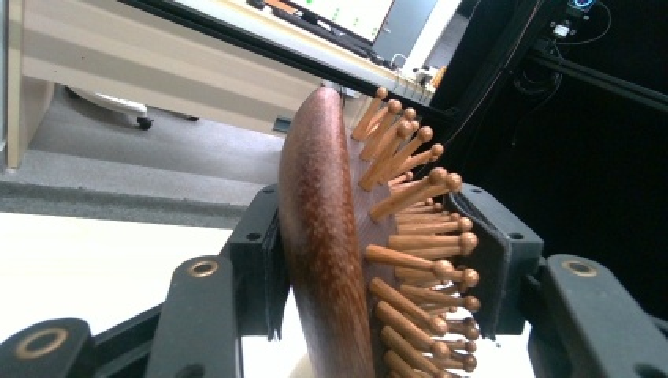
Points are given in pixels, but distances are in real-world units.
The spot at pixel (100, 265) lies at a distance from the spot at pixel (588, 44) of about 1432 mm.
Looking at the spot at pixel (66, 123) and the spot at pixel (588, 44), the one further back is the spot at pixel (66, 123).
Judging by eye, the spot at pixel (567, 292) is 62 mm from the camera.
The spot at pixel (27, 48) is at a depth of 958 mm.
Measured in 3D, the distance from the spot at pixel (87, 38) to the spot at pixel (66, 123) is 583 mm.
